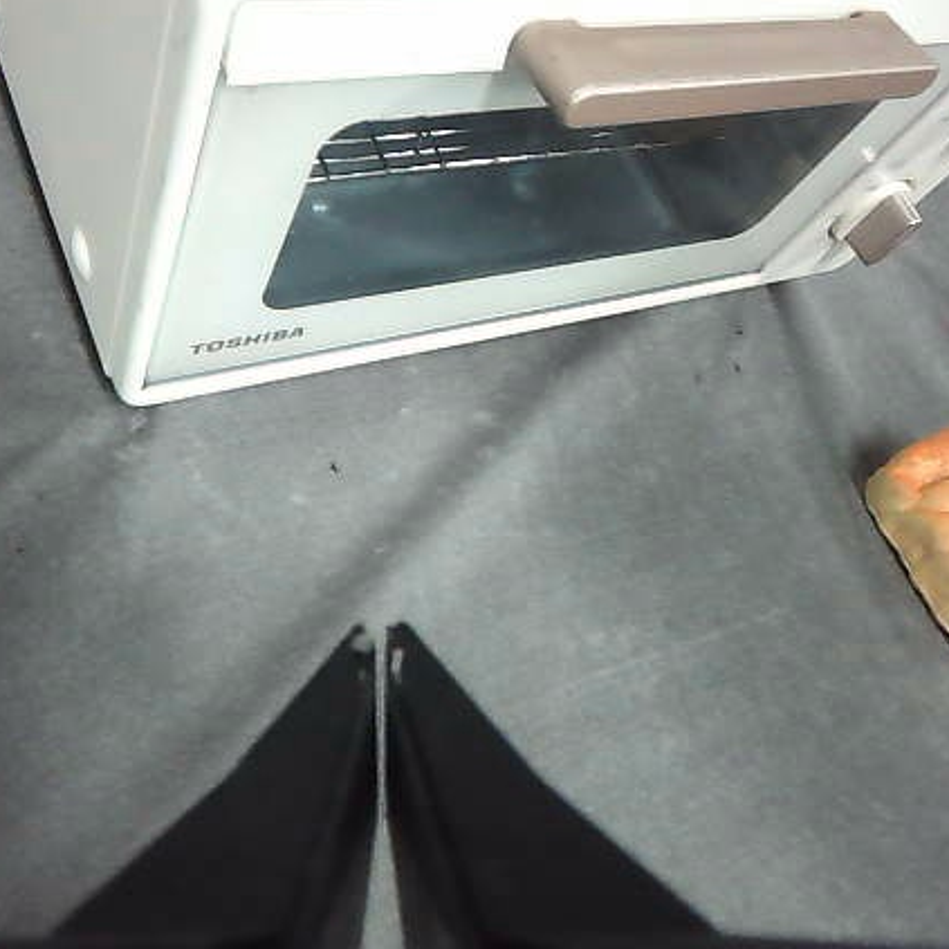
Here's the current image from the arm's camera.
Q1. Horizontal and vertical move so the jaws point at the handle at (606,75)?
a: 53 millimeters to the left, then 62 millimeters up
b: 53 millimeters to the left, then 62 millimeters down
c: 53 millimeters to the right, then 62 millimeters down
d: 53 millimeters to the right, then 62 millimeters up
A1. d: 53 millimeters to the right, then 62 millimeters up

Q2. Do I correct left or right to get aligned with the bread?
a: left
b: right
A2. b: right

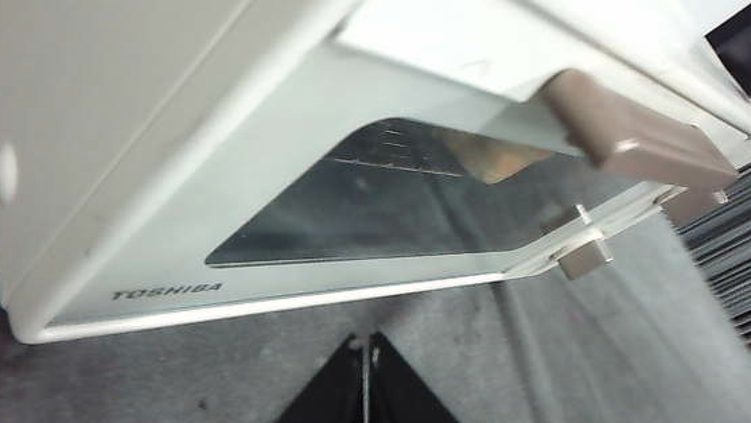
Q3. Horizontal and vertical move so the jaws point at the handle?
a: 66 millimeters to the left, then 33 millimeters down
b: 66 millimeters to the right, then 33 millimeters up
c: 66 millimeters to the right, then 33 millimeters down
d: 66 millimeters to the left, then 33 millimeters up
A3. b: 66 millimeters to the right, then 33 millimeters up

